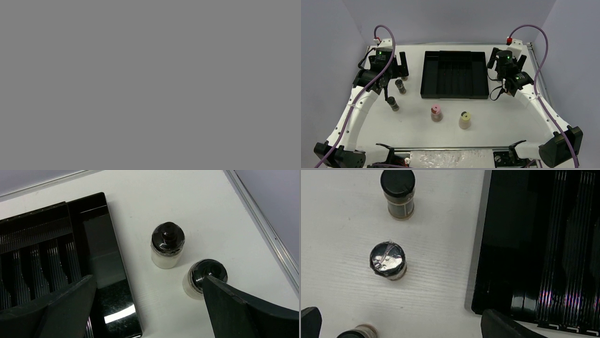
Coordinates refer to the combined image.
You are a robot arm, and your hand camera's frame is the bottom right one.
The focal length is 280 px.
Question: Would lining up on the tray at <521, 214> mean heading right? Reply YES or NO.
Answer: YES

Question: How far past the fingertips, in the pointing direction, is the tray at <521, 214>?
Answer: Something like 10.6 inches.

